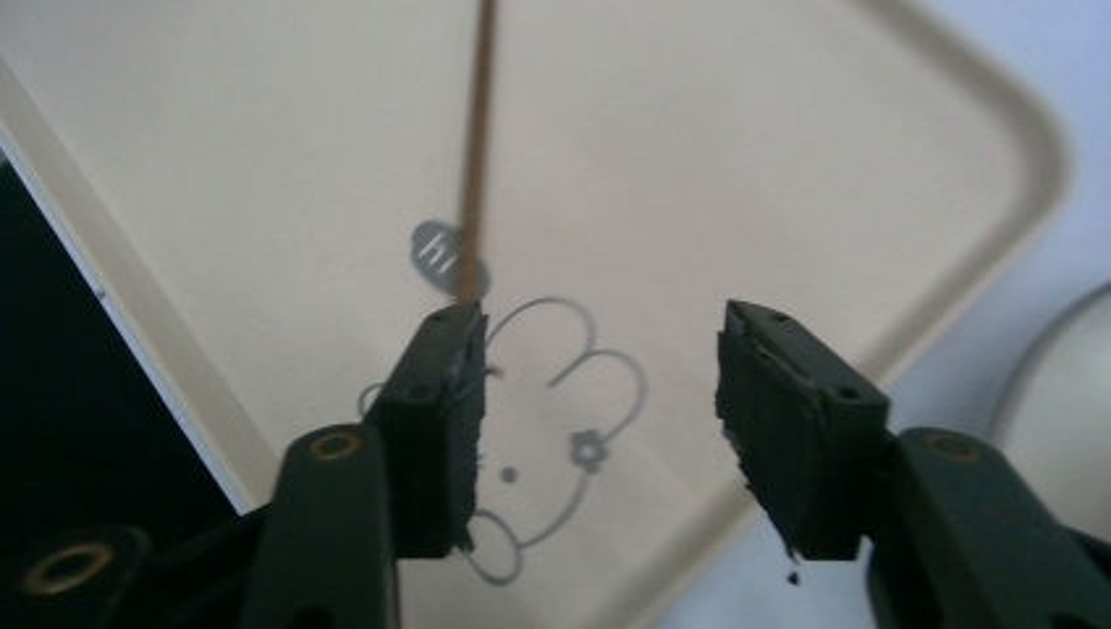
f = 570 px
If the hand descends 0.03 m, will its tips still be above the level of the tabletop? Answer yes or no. Yes.
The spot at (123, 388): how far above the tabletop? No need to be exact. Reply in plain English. Its height is 0.00 m.
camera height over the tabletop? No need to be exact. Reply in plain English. It's 0.17 m up.
